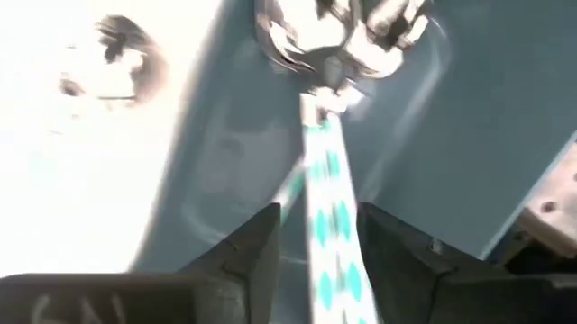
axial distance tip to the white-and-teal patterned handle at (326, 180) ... 44 mm
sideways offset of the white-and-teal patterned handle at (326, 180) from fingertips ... right: 9 mm
